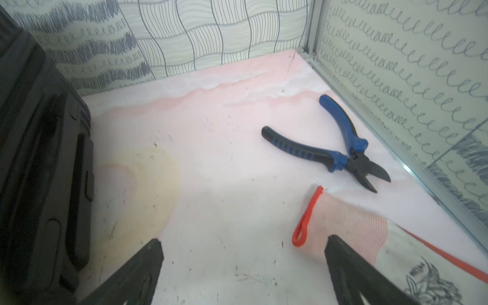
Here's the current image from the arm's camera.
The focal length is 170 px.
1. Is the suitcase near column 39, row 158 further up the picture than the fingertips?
yes
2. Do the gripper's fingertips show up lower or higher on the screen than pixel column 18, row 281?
higher
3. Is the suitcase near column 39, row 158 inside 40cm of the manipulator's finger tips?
yes
